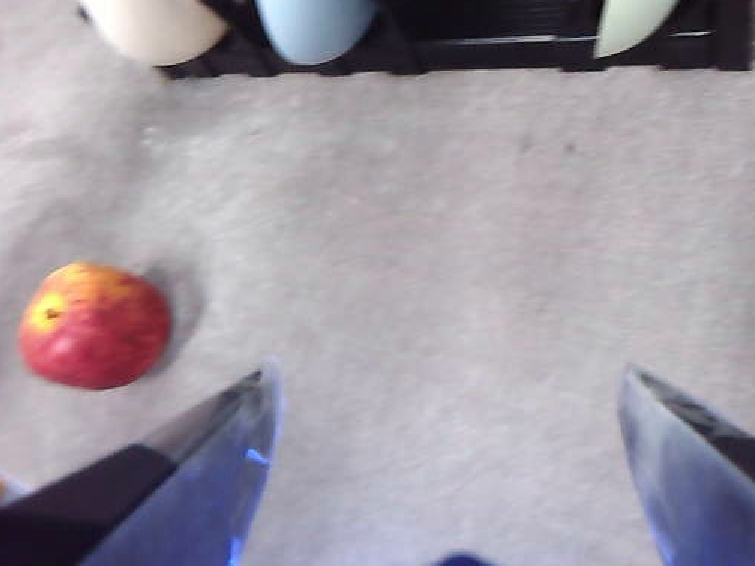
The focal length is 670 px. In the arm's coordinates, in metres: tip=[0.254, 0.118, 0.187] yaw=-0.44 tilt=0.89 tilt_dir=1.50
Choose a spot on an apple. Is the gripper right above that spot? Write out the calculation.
Apple: pixel (95, 328)
Going straight down, the gripper lands at: (622, 482)
Error right in the picture: about -0.269 m
Error up in the picture: about 0.086 m
Picture right, in the arm's axes = (cos(yaw), sin(yaw)) = (cos(-0.44), sin(-0.44)) = (0.905, -0.426)
Picture up, in the arm's axes = (-sin(yaw), cos(yaw)) = (0.426, 0.905)
Move = error right * picture right + error up * picture up = -0.269 * (0.905, -0.426) + 0.086 * (0.426, 0.905) = (-0.207, 0.192) m
New position = tip + move = (0.254, 0.118) + (-0.207, 0.192) = (0.047, 0.310) m
Distance to move = sqrt((-0.207)^2 + 0.192^2) = 0.282 m
Lined up (within 0.02 m)? 0.282 >= 0.02, so no
